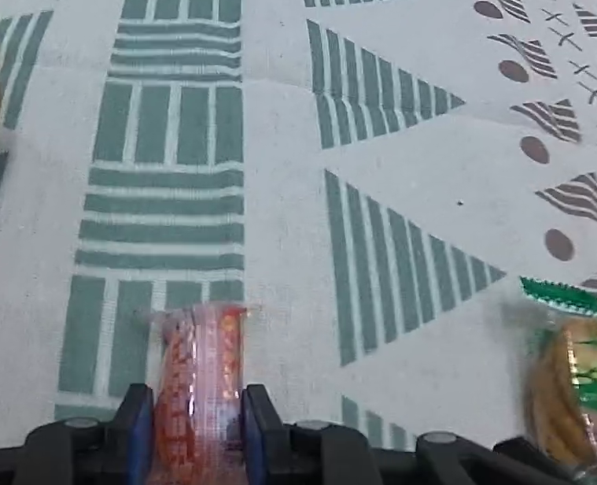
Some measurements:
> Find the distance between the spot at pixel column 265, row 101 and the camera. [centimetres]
Estimated at 22.3 centimetres.
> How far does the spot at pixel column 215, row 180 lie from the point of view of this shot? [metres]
That's 0.199 metres.
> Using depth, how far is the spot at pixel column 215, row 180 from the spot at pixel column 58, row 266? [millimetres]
About 61 millimetres, straight-line.
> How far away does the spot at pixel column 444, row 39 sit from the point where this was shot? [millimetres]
Depth: 271 millimetres.
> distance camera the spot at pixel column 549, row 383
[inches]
I'd estimate 7.0 inches.
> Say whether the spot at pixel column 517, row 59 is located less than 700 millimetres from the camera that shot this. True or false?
True
